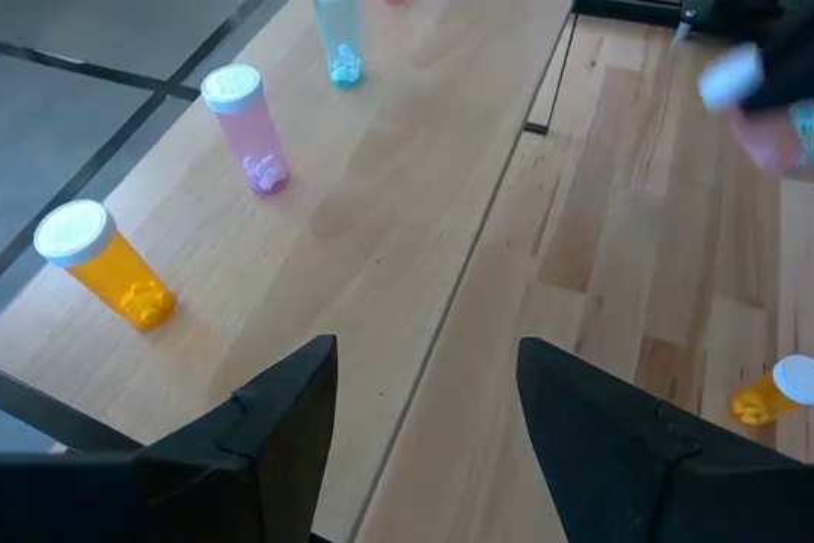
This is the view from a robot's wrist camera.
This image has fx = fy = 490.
<question>If a robot asked for the rightmost of the pink bottle at [232, 92] and the orange bottle at [82, 243] picked the pink bottle at [232, 92], did it make a mistake?</question>
<answer>No</answer>
<question>In top-left-origin pixel coordinates, would checking whether the y of the pink bottle at [232, 92] exceeds the y of the orange bottle at [82, 243] return true?</question>
<answer>No</answer>
<question>If the photo were a map with north at the top, would the orange bottle at [82, 243] be north of the pink bottle at [232, 92]?</question>
<answer>No</answer>
<question>After releasing the pink bottle at [232, 92], which way in the camera image should the wrist move to get to the orange bottle at [82, 243], left or right?</question>
<answer>Left</answer>
